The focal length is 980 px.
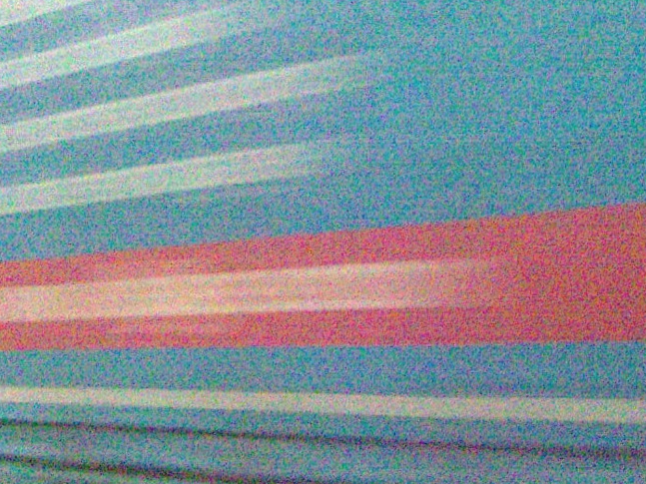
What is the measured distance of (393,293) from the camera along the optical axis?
2.47 m

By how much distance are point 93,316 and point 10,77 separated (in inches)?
42.3

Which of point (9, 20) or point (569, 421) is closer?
point (569, 421)

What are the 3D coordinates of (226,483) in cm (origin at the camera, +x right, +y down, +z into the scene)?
(-27, 66, 277)

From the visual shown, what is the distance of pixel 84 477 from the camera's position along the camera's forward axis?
10.1 feet

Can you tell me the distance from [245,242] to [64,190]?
2.52ft

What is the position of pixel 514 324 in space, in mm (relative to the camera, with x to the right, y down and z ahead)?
(448, 187, 2248)

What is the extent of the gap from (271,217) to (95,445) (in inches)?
36.7

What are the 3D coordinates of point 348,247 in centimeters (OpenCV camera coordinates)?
(7, 2, 258)

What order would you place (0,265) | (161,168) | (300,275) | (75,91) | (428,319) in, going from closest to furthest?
(428,319), (300,275), (161,168), (75,91), (0,265)

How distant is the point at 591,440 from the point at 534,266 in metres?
0.40

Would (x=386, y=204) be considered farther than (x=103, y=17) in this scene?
No

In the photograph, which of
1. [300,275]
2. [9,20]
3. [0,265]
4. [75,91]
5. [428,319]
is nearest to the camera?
[428,319]

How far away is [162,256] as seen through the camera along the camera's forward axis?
2.95m

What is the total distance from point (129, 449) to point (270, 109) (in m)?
1.04

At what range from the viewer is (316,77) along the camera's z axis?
2667 mm

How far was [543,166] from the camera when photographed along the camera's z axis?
2.26 metres

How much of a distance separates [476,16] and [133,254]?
1261mm

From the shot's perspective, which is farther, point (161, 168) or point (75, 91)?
point (75, 91)

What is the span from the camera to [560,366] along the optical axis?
2186 mm

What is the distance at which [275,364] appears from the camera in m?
2.66

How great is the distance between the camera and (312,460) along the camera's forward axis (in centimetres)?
255

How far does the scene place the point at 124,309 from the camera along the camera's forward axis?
3.02 metres
